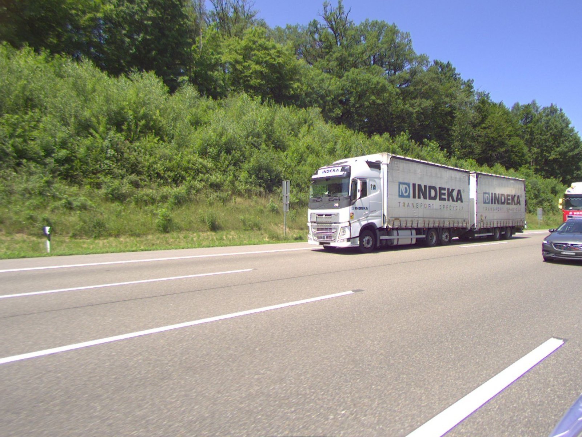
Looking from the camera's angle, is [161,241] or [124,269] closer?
[124,269]

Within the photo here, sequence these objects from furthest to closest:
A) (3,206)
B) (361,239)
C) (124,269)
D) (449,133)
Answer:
1. (449,133)
2. (3,206)
3. (361,239)
4. (124,269)

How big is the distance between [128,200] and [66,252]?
6.55 meters

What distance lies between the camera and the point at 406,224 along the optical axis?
15.9m

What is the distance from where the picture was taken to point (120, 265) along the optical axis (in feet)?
34.9

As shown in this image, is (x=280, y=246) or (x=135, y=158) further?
(x=135, y=158)

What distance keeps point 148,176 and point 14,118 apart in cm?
722

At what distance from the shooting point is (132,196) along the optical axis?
1953 centimetres

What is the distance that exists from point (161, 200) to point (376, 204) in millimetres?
12328

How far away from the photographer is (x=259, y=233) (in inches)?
854

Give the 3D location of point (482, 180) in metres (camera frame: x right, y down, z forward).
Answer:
(11.04, -2.10, 20.46)

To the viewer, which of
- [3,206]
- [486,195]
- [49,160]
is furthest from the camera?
[486,195]

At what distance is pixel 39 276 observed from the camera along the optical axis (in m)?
8.94

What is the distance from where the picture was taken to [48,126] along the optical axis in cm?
1904

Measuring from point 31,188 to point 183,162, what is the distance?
833 cm

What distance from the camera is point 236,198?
951 inches

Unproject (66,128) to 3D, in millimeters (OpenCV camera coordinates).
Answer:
(-12250, -4708, 20116)

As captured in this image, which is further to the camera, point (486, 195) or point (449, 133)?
point (449, 133)

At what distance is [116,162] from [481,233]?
21.2 metres

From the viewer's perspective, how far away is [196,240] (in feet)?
61.4

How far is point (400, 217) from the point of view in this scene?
15.6 m

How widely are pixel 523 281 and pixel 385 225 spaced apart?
7.34 meters

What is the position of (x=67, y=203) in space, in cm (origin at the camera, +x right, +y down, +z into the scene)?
(-1050, -67, 1741)
